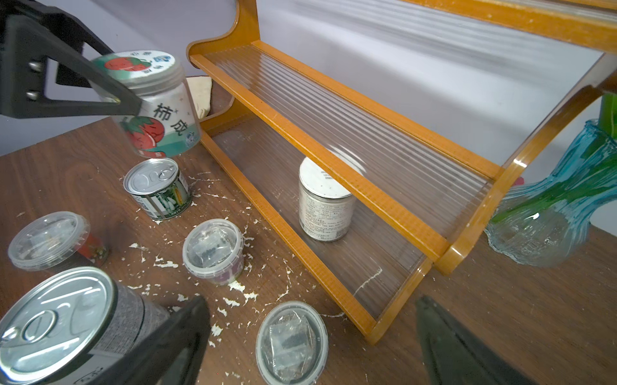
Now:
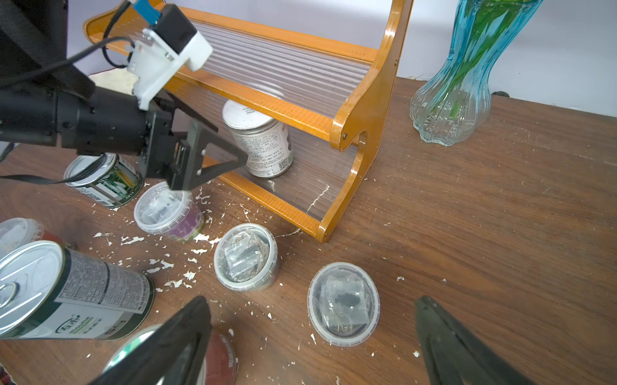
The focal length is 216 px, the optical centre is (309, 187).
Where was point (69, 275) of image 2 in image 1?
[111, 321]
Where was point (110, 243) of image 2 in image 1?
[143, 260]
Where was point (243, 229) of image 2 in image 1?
[293, 306]
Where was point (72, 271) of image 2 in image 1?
[115, 317]
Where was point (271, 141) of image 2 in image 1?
[341, 211]
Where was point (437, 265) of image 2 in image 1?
out of view
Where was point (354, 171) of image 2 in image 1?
[421, 271]
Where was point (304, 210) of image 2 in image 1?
[352, 292]
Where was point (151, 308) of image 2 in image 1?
hidden
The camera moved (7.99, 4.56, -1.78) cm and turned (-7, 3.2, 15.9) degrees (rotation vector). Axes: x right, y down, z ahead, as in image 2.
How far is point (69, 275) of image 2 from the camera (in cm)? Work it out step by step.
Match in image 1: (111, 321)
Lens distortion: small, but non-square pixels can throw off triangulation
Estimated depth ≈ 19.4 cm
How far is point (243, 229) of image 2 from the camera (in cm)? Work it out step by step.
Match in image 1: (293, 306)
Lens distortion: small, but non-square pixels can throw off triangulation
Estimated depth ≈ 25.8 cm
